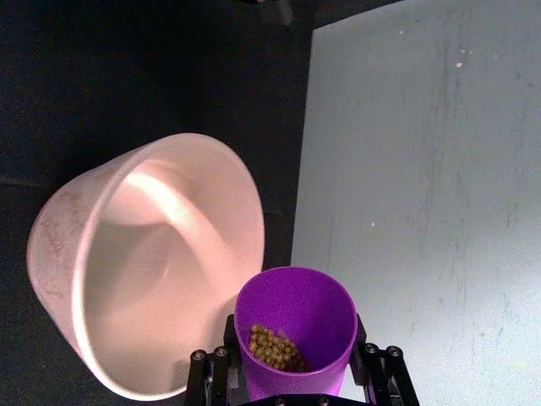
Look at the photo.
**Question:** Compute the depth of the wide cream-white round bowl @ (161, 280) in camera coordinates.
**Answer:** 23.9 cm

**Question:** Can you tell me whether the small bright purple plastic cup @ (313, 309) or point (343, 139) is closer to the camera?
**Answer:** The small bright purple plastic cup @ (313, 309)

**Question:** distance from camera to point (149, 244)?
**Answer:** 23.0 cm

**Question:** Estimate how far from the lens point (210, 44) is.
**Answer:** 29.4 cm

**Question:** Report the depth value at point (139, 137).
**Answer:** 23.7 cm

